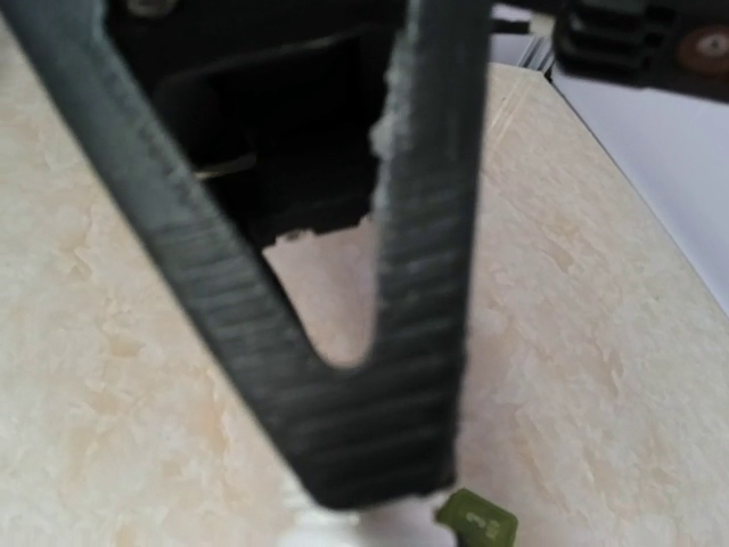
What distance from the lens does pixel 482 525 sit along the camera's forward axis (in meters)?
0.291

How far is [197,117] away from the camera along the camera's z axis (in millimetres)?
107

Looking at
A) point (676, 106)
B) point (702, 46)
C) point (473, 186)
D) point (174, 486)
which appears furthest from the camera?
point (676, 106)

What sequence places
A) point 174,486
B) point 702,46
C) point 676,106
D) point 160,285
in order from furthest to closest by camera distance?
point 676,106, point 160,285, point 174,486, point 702,46

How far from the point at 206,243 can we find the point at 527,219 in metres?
0.500

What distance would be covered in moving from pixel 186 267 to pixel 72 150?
15.85 inches

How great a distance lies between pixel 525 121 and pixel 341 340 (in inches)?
16.23

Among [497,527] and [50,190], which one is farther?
[50,190]

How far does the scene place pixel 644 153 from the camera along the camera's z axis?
674 millimetres

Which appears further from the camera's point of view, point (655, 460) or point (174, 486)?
point (655, 460)

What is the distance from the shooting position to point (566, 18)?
0.351 feet

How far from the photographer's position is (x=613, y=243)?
21.69 inches

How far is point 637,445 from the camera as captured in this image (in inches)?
15.52

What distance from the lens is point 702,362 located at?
481mm

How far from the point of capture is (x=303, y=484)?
2.28 inches

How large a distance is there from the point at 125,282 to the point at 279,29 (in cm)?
30.9

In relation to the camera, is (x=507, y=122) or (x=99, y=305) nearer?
(x=99, y=305)

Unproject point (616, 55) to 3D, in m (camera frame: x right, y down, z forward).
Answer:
(0.053, -0.045, 0.110)

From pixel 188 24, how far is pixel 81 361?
0.283 meters

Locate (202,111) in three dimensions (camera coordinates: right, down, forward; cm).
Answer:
(-3.0, -3.1, 10.6)

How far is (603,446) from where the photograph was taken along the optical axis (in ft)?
1.259

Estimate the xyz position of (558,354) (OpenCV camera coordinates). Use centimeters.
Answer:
(15.2, 6.1, 42.6)

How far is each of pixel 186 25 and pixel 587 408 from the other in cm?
40.5
